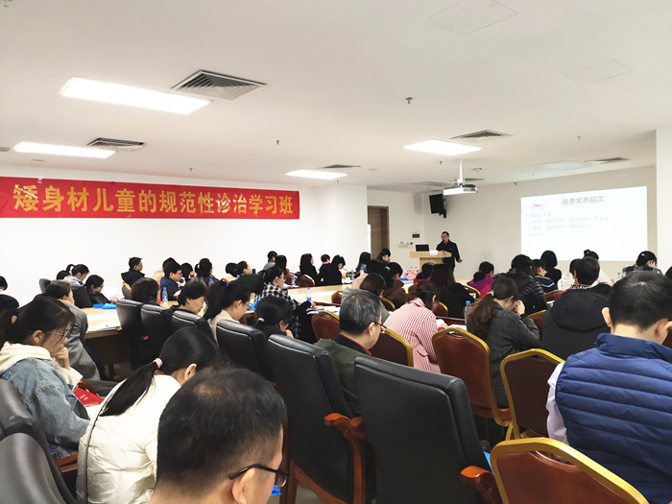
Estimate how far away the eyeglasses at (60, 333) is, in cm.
205.0
